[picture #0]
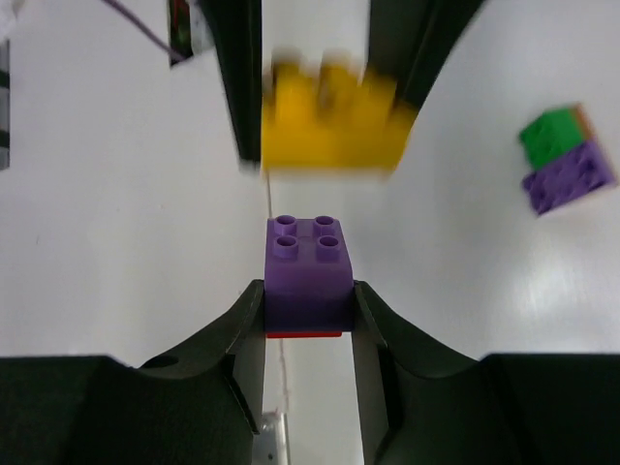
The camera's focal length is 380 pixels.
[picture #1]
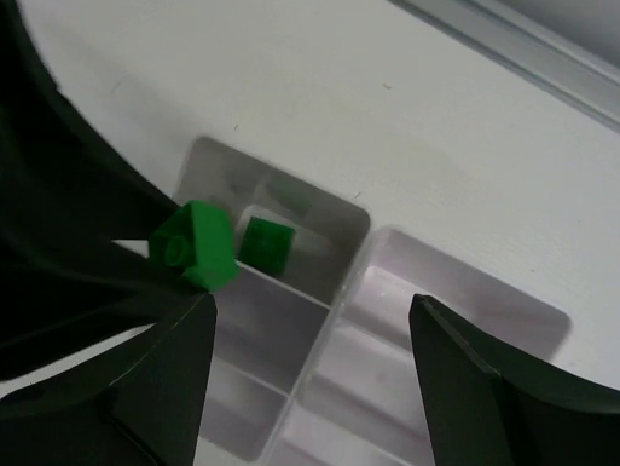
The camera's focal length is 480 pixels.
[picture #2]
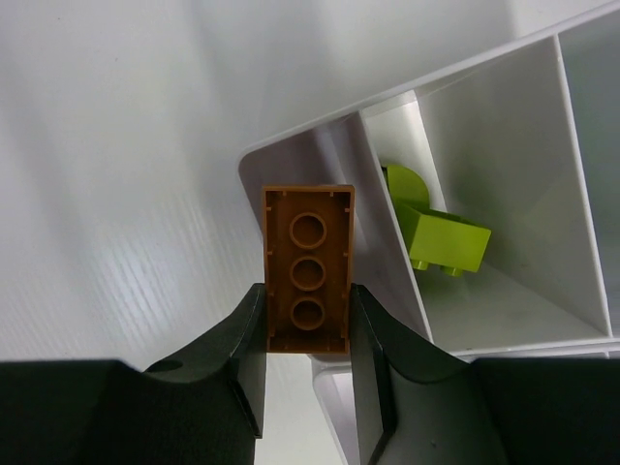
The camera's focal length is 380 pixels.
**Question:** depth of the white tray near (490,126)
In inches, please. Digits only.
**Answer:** 5.7

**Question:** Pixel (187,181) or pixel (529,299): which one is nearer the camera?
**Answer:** pixel (529,299)

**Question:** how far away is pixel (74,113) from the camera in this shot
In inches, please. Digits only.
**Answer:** 7.7

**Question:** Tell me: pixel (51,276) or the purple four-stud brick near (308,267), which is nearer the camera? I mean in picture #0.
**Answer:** purple four-stud brick near (308,267)

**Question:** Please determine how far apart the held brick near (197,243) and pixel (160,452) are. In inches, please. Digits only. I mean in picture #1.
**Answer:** 4.0

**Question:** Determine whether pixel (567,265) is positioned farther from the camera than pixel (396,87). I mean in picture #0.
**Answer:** Yes

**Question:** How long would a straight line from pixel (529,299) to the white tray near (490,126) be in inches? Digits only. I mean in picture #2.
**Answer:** 2.7

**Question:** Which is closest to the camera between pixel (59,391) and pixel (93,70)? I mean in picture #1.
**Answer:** pixel (59,391)

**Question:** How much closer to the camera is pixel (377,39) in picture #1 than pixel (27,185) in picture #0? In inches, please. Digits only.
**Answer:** 9.4

